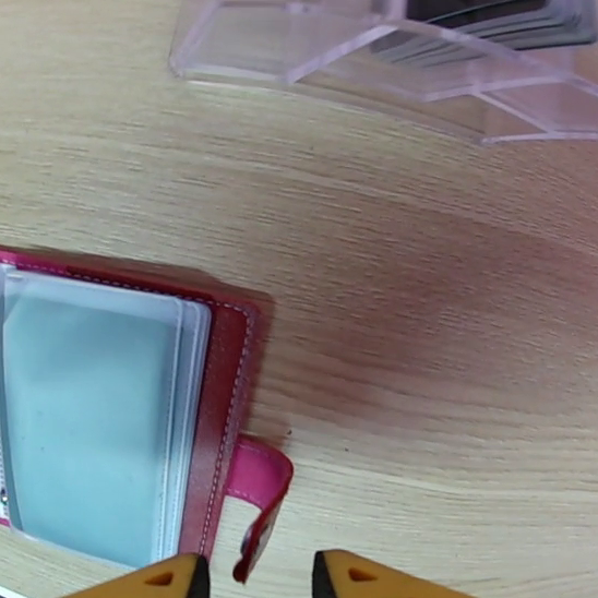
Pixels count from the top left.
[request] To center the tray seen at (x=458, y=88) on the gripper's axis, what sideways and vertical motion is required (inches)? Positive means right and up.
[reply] [2.2, 4.0]
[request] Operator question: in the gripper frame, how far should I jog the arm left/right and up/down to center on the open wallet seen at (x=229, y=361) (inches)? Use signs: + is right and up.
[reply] [-0.4, 0.8]
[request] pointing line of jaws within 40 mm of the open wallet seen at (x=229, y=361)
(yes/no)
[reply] Yes.
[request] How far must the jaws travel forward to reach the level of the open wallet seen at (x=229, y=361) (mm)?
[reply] 53
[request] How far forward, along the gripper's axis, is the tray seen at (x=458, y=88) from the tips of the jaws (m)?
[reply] 0.073
